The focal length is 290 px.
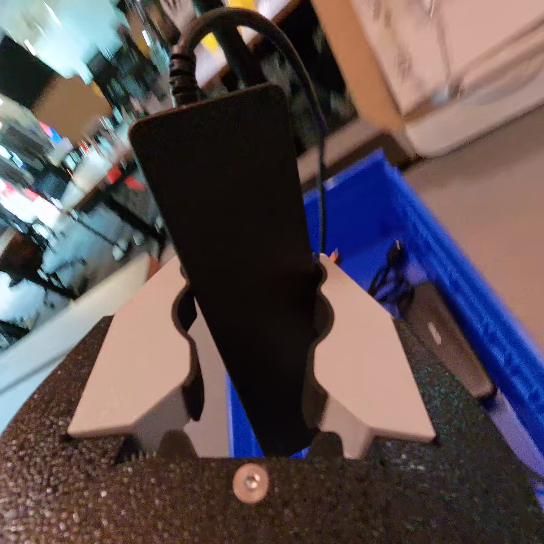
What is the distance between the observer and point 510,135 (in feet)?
1.172

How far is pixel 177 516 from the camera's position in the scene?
0.043 metres

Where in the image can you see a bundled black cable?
[390,274]

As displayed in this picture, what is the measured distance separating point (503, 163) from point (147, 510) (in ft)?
1.425

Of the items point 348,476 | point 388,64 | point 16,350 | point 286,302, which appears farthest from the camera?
point 16,350

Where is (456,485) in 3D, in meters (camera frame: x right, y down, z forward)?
(0.033, 0.039, 0.054)

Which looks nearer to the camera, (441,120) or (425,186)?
(425,186)

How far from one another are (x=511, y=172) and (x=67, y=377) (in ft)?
1.395

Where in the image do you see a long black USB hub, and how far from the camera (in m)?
[225,181], 0.094 m

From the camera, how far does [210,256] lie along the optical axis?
0.099 meters

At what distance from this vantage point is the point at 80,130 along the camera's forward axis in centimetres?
153.4

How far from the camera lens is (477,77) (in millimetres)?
282

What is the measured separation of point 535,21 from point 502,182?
0.134m

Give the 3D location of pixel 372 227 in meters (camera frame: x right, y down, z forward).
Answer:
(0.119, -0.052, 0.365)

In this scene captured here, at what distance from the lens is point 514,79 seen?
1.259ft

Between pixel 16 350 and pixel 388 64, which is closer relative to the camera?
pixel 388 64

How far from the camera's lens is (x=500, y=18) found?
0.272m

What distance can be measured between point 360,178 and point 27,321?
177.40 inches

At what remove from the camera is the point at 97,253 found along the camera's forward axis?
3275 mm

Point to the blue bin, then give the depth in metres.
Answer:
[469,293], 0.219 metres
